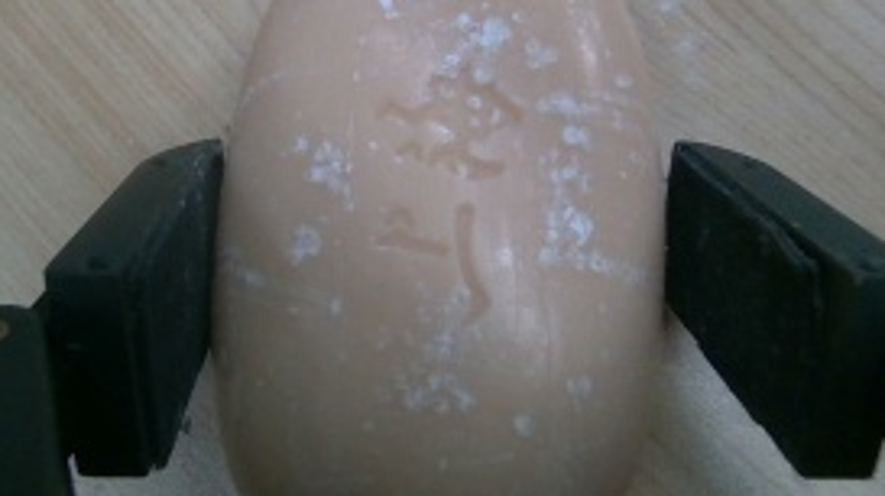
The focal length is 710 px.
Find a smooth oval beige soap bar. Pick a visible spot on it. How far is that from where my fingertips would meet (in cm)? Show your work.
Where the fingertips would meet: pixel (446, 193), depth ~ 11.2 cm
Smooth oval beige soap bar: pixel (442, 248), depth ~ 7.0 cm
Forward = object depth - fingertip depth = 7.0 - 11.2 = -4.2 cm
Right of the fingertips ~ -0.4 cm
Down from the fingertips ~ 0.3 cm
Straight-line distance = sqrt(forward**2 + right**2 + down**2) = sqrt((-4.2)**2 + (-0.4)**2 + 0.3**2) = 4.2 cm
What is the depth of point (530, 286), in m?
0.069
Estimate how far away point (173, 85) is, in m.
0.116
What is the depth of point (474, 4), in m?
0.078
